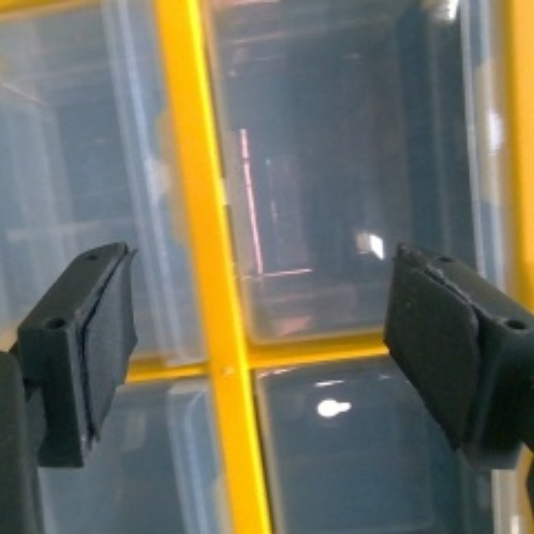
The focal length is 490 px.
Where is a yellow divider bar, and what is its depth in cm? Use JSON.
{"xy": [214, 236], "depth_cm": 14.7}
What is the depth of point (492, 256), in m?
0.143
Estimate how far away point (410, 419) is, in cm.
16.2
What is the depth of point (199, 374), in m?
0.155
